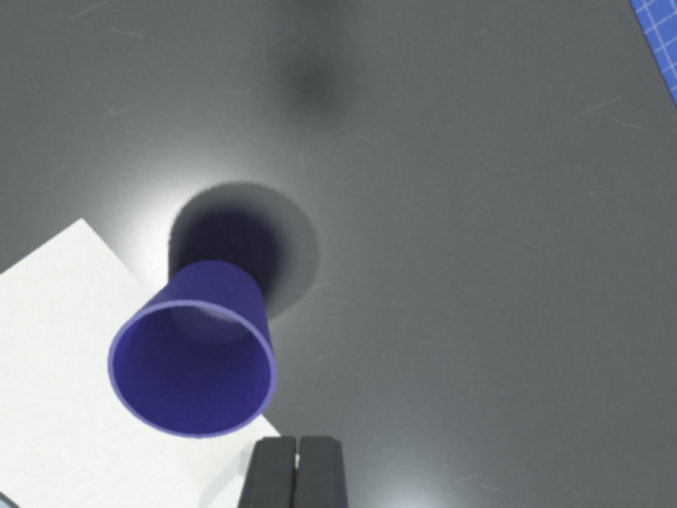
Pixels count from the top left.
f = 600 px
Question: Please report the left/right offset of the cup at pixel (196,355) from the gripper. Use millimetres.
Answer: 83 millimetres left, roughly.

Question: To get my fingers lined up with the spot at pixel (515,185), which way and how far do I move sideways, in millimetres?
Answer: That's 117 millimetres right.

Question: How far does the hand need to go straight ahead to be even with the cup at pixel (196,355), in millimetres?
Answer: Estimated 207 millimetres.

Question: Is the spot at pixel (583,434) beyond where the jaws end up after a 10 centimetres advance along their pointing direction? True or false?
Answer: True

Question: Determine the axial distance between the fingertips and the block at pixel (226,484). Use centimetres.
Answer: The block at pixel (226,484): 19.9 centimetres.

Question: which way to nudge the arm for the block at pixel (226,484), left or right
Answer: Left!

